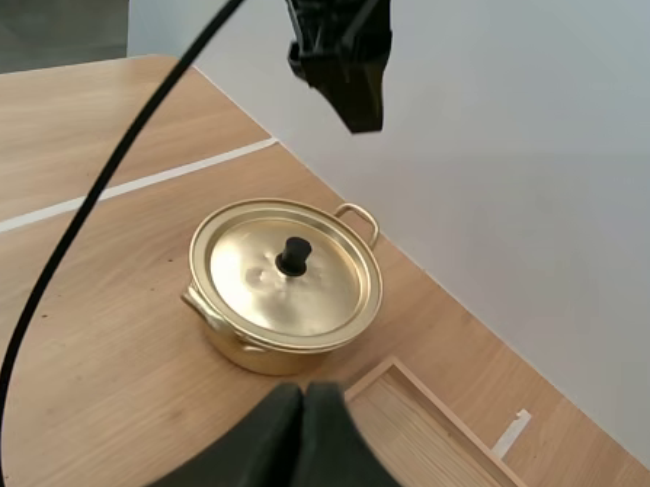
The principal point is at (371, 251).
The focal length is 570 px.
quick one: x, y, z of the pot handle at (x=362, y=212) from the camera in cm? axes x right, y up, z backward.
(-0.8, 3.8, -55.0)

